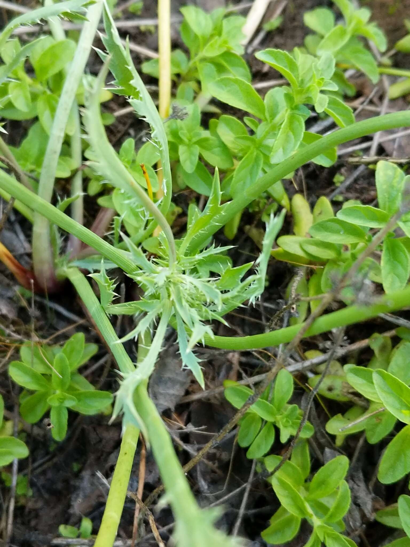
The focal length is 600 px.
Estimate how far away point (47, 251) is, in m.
0.322
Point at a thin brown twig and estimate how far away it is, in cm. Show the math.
Location: (291, 367)
Opposite edges: (180, 402), (394, 333)
Size in the image = √((394 - 180)² + (402 - 333)²) = 225 px
Real size ≈ 12.2 cm
Distance = focal length × real size / size in the image = 600 × 12.2 / 225 = 32.5 cm
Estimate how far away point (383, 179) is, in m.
0.296
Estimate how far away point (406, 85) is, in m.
0.389
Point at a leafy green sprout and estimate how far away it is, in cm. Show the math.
Location: (57, 383)
Opposite edges: (28, 343), (81, 413)
Size in the image = √((81 - 28)² + (413 - 343)²) = 88 px
Real size ≈ 4.3 cm
Distance = focal length × real size / size in the image = 600 × 4.3 / 88 = 29.3 cm
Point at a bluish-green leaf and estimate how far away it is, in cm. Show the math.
Location: (389, 186)
Opposite edges: (387, 161), (391, 215)
Size in the image = √((391 - 387)² + (215 - 161)²) = 54 px
Real size ≈ 2.7 cm
Distance = focal length × real size / size in the image = 600 × 2.7 / 54 = 30.0 cm
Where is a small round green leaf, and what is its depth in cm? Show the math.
Location: (338, 232)
Opposite edges: (310, 228), (366, 235)
Size in the image = √((366 - 310)² + (235 - 228)²) = 56 px
Real size ≈ 2.8 cm
Distance = focal length × real size / size in the image = 600 × 2.8 / 56 = 30.0 cm
